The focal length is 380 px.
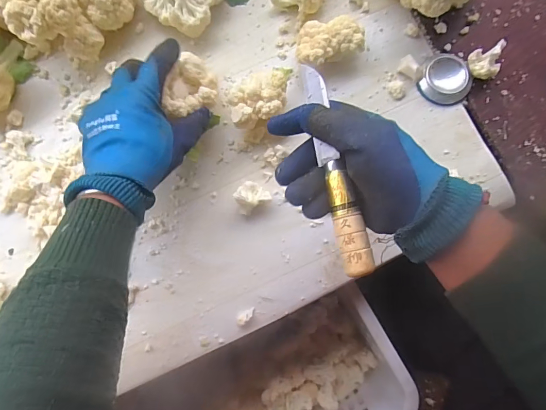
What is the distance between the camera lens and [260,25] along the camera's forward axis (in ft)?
1.602

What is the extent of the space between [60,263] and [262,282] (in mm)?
216

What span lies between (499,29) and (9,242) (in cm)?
67.3

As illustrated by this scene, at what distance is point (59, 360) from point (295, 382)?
42.6 cm

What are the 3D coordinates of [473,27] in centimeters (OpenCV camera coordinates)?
(24.8, -22.1, 46.9)

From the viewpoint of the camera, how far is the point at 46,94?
50.2 cm

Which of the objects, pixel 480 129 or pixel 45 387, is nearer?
pixel 45 387

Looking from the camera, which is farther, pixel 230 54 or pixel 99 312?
pixel 230 54

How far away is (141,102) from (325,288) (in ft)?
0.922

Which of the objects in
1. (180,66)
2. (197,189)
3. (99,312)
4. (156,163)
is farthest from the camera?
(197,189)

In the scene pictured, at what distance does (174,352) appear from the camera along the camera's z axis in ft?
1.453

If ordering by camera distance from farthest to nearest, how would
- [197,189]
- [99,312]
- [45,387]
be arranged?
1. [197,189]
2. [99,312]
3. [45,387]

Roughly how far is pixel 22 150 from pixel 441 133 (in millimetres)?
530

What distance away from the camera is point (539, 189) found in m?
0.443

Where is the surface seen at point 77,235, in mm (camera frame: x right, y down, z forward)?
(-162, 25, 314)

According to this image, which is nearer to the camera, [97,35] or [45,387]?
[45,387]

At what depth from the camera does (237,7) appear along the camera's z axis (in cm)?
49.3

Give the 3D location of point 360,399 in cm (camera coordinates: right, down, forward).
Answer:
(13.6, 30.2, 58.5)

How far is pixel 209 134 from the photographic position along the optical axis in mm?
474

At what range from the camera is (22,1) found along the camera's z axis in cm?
41.5

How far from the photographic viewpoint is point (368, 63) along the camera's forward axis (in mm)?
471

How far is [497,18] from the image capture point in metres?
0.467

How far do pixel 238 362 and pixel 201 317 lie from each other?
10.37 inches
